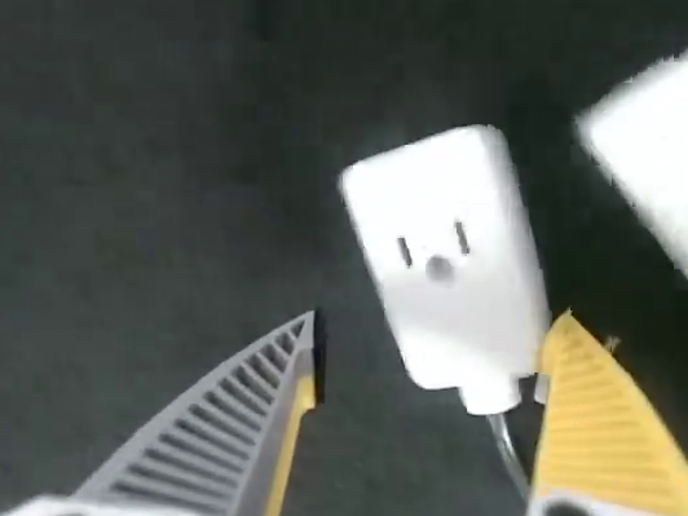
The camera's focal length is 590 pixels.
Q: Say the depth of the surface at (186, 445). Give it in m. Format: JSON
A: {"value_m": 0.091}
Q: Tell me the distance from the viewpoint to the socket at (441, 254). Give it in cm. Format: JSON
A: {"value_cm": 12.1}
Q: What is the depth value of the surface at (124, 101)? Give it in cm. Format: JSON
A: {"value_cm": 16.2}
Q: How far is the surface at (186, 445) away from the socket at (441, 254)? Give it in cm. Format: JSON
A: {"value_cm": 6.1}
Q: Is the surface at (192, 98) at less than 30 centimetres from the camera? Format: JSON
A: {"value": true}
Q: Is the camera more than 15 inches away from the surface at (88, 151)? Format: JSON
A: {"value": false}
